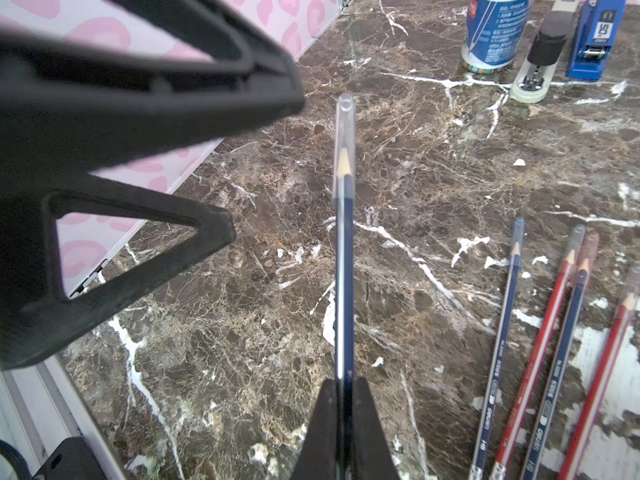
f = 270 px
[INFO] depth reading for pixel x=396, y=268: 24.7 centimetres
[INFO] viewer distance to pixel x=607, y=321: 18.3 centimetres
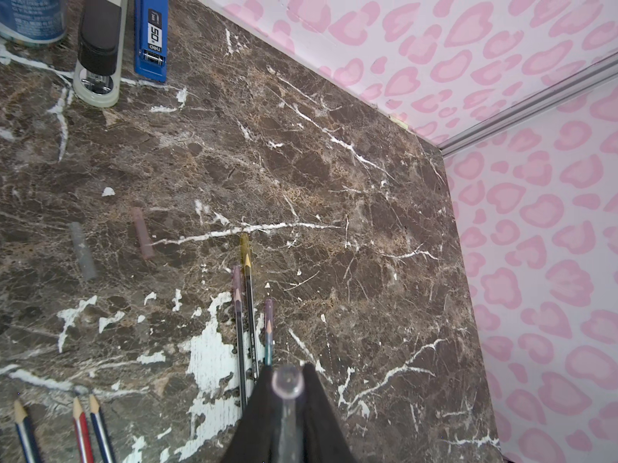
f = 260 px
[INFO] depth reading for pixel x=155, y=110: 27.8 centimetres
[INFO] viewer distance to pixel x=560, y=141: 62.5 centimetres
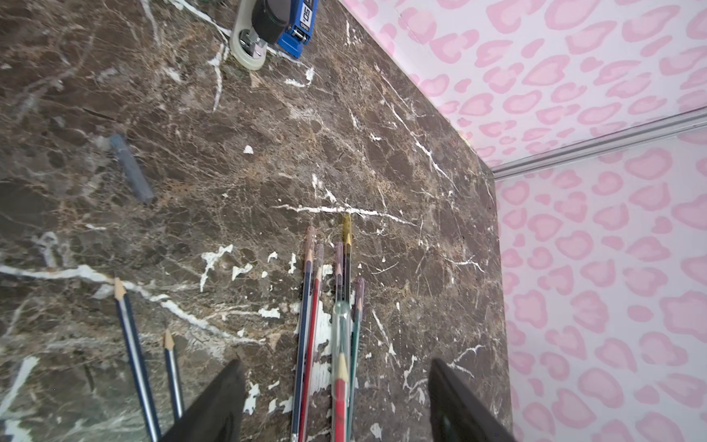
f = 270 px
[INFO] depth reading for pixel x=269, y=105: 29.0 centimetres
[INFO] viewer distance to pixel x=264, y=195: 27.0 centimetres
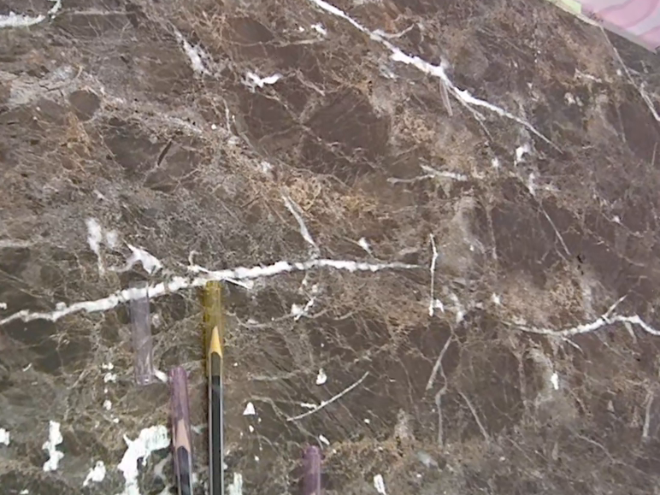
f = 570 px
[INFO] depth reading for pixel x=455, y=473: 38.9 centimetres
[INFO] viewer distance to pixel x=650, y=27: 74.9 centimetres
